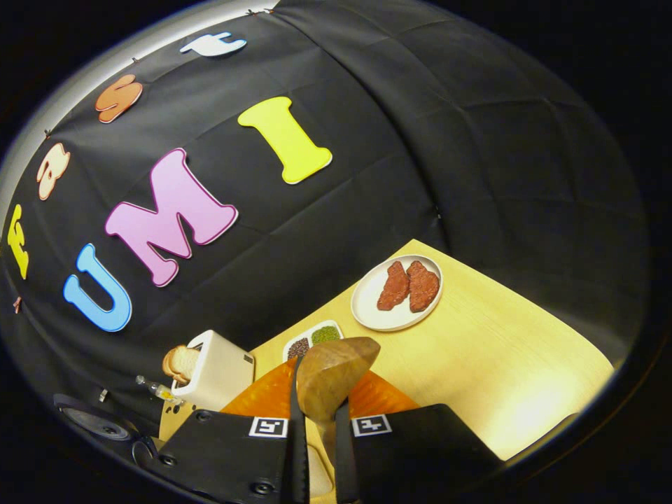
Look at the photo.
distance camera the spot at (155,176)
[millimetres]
~423 mm
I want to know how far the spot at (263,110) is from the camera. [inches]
~20 in
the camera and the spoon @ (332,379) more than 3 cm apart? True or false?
True
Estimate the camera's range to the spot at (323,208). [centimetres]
~63 cm
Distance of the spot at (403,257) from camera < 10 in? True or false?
False
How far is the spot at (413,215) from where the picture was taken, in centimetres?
~75 cm
